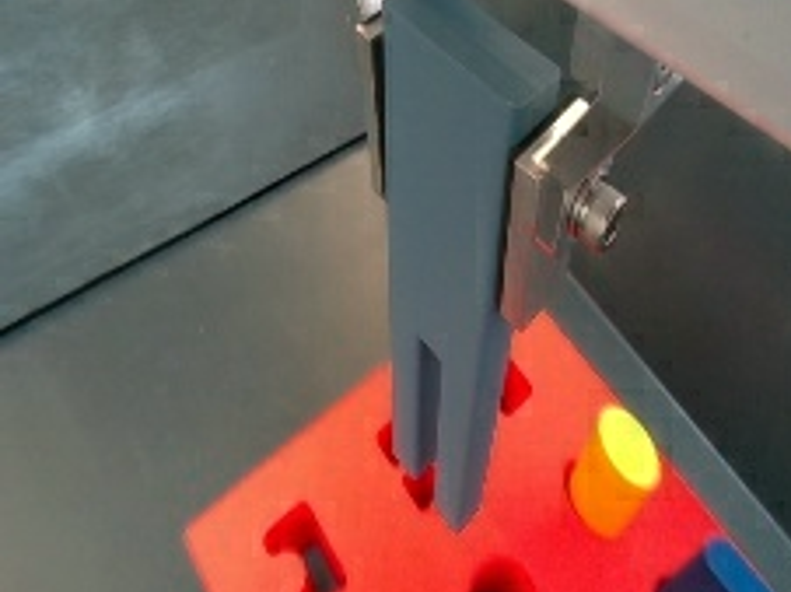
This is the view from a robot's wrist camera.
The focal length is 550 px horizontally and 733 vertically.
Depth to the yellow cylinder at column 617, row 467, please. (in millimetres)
around 257 millimetres
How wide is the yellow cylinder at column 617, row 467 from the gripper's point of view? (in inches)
around 1.6 inches
